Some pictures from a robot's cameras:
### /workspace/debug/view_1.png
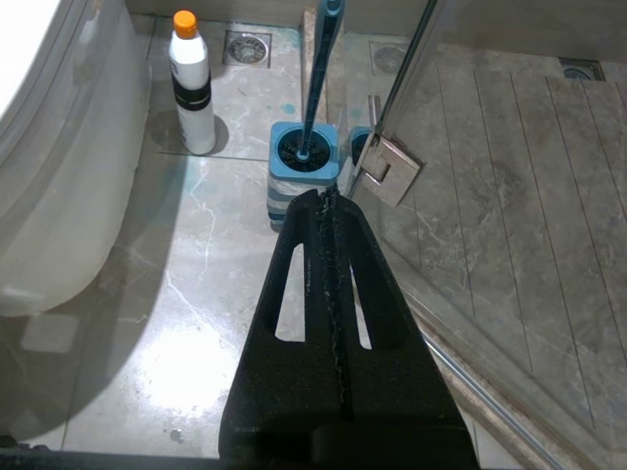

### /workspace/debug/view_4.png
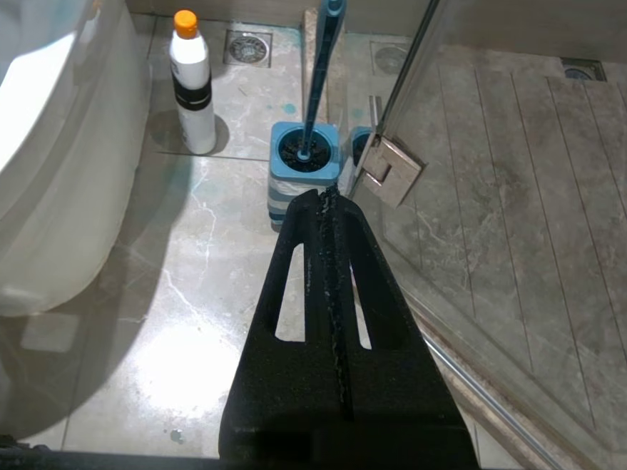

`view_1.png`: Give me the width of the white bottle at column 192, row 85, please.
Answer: 5.3 cm
